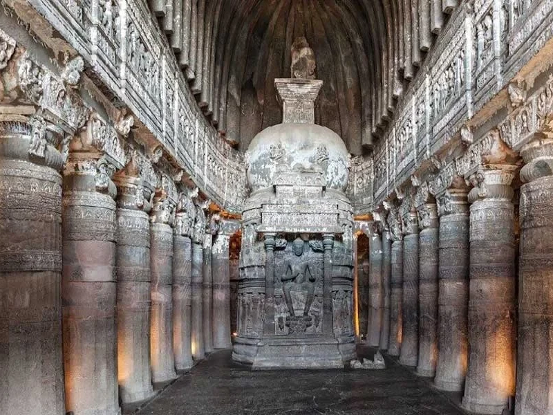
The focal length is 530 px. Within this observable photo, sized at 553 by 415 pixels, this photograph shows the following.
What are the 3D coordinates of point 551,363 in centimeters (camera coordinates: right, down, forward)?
(353, 200, 673)

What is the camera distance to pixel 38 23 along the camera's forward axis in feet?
19.3

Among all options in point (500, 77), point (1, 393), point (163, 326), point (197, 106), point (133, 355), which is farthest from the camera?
point (197, 106)

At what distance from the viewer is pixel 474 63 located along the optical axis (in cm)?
939

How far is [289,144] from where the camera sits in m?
15.8

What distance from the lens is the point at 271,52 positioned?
22764 millimetres

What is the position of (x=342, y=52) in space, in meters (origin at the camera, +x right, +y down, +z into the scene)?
(2.75, -6.46, 22.17)

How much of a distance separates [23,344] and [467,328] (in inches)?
305

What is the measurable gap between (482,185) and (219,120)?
12.5m

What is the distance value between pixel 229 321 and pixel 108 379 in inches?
442

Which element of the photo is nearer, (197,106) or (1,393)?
(1,393)

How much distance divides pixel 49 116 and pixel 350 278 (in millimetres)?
9992

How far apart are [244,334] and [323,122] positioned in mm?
11700

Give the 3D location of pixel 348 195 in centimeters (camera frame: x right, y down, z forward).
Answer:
(288, -48, 2118)

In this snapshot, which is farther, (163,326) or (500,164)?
(163,326)

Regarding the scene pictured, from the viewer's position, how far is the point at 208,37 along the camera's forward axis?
55.0ft

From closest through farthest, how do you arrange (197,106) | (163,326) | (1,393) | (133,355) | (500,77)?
(1,393) < (500,77) < (133,355) < (163,326) < (197,106)

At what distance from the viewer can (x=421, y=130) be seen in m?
12.9

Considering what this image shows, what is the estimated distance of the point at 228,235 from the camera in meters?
20.2

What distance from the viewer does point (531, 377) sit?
698cm

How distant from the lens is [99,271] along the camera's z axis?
321 inches

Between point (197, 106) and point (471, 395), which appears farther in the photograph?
point (197, 106)

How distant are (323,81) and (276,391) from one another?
15.6m
